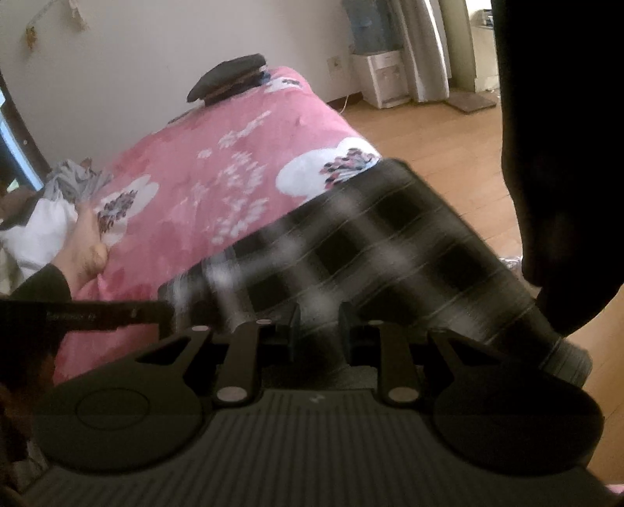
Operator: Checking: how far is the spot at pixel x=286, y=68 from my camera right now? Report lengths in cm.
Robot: It's about 100.2 cm away.
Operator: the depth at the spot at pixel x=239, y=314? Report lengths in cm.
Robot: Around 19.2 cm.
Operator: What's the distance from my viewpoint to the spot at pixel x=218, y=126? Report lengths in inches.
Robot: Around 25.1 in.
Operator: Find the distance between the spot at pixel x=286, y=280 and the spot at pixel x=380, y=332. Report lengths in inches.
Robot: That's roughly 5.1 in.
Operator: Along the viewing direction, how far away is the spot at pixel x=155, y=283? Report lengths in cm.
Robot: Roughly 30.8 cm from the viewpoint.
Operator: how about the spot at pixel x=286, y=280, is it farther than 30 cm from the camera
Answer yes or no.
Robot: no
